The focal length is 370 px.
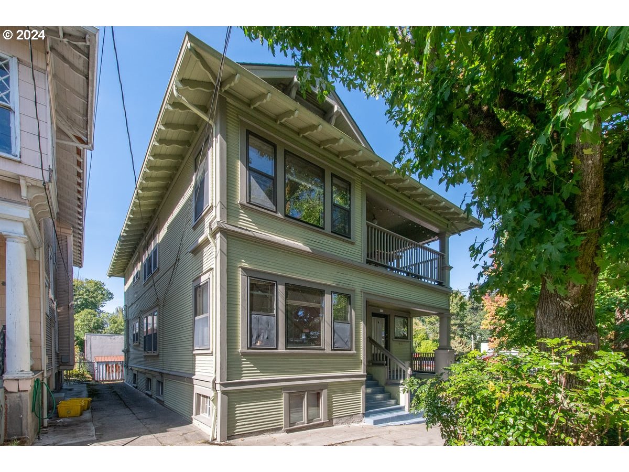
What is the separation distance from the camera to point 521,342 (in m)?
9.34

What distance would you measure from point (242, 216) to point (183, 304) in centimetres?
330

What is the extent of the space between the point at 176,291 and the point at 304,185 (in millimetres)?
4482

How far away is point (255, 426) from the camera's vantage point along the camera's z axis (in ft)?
22.0

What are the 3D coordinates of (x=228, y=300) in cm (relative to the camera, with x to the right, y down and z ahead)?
(-157, 119, 677)

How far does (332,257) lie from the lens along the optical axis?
8.69 metres

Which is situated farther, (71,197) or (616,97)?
(71,197)

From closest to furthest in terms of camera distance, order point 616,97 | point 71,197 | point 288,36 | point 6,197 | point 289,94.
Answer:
point 616,97, point 288,36, point 6,197, point 289,94, point 71,197

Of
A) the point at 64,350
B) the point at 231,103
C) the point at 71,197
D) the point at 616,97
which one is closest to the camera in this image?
the point at 616,97

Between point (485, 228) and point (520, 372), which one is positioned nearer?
point (520, 372)

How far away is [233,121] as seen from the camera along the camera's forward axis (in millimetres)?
7293

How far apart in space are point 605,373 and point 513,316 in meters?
6.75

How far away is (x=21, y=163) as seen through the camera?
584cm

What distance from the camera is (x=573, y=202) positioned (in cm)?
442

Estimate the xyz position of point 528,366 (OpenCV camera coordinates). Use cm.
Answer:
(218, 133, 376)

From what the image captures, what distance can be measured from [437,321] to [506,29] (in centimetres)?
4301

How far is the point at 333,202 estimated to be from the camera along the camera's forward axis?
30.3 ft

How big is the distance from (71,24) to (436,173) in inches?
227

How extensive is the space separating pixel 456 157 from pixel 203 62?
4543mm

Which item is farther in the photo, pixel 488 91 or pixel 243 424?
pixel 243 424

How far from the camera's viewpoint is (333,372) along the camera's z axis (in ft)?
27.3

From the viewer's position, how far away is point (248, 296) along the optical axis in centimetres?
703

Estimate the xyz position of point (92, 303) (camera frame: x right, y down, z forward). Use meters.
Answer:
(-26.45, 8.09, 43.97)
